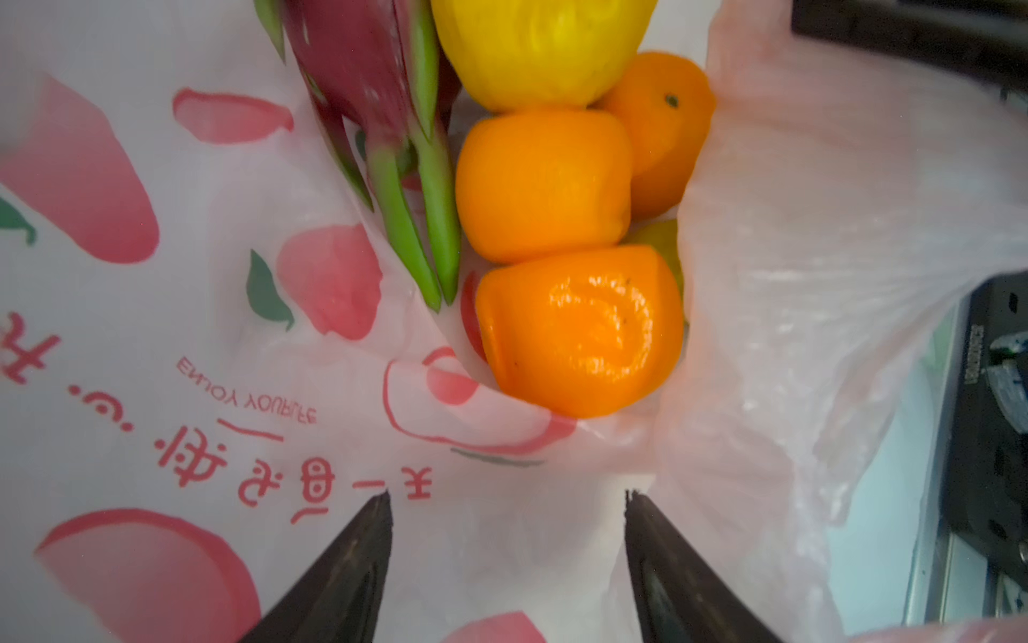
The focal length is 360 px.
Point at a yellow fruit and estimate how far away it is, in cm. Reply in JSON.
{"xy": [533, 50], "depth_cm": 10.2}
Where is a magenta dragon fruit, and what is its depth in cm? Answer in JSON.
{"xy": [356, 72], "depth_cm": 13.1}
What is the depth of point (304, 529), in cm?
12.9
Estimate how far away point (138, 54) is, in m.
0.168
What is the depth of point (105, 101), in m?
0.158
